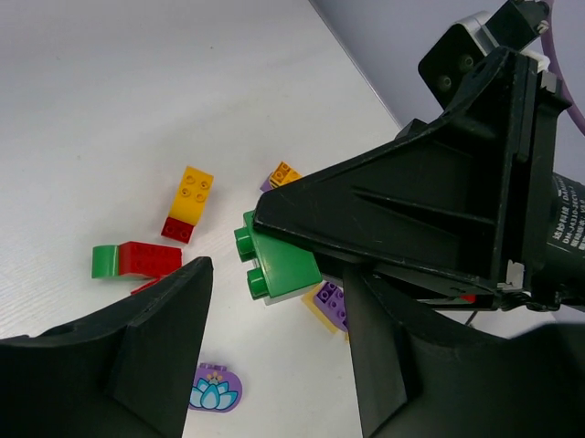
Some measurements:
Q1. Is the green brick at (104, 260) thinner than 0.4 in in width? (Y/N)
A1. N

Q2. To reach the green brick at (104, 260), which way would the purple brick at (327, 300) need to slide across the image, right or left?
A2. left

